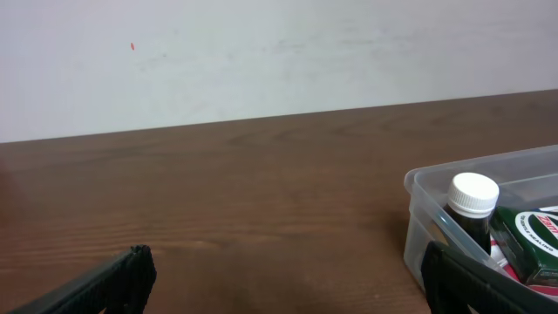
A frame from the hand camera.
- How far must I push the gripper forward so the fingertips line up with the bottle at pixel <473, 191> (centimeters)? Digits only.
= 10
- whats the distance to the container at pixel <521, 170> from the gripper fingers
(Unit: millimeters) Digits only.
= 297
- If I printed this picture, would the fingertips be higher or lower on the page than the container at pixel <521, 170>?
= lower
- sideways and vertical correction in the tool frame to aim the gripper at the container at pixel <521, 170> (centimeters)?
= right by 24, down by 6
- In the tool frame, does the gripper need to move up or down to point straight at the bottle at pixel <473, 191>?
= down
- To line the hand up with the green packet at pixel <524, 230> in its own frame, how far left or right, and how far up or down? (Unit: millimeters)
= right by 202, down by 85
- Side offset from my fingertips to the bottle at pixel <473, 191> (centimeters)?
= right by 14
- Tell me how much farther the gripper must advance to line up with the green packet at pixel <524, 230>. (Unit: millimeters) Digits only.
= 112
